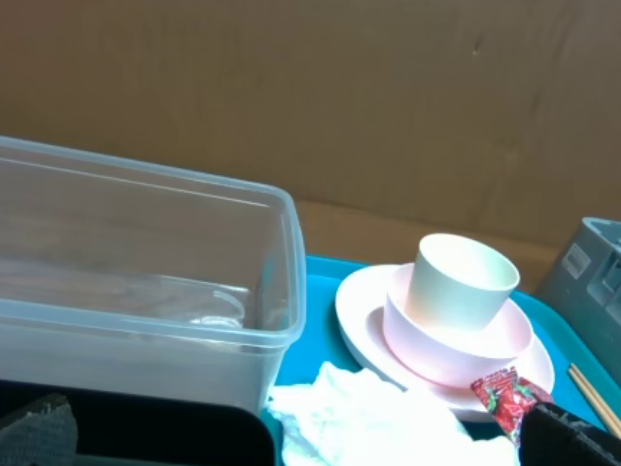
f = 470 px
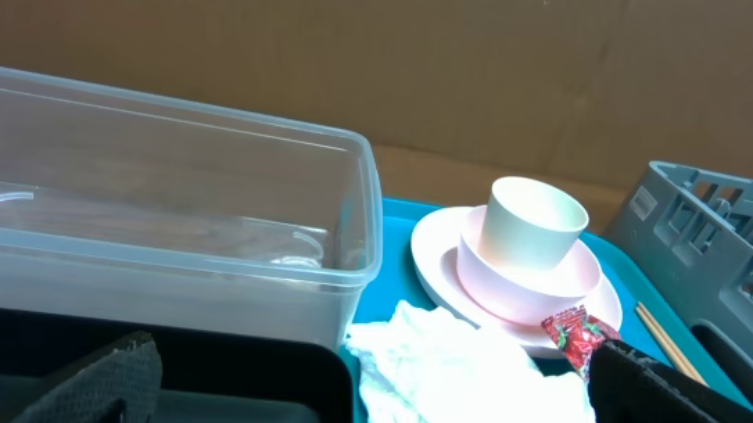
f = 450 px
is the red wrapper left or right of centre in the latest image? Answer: Right
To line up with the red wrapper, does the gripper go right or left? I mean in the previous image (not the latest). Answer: Right
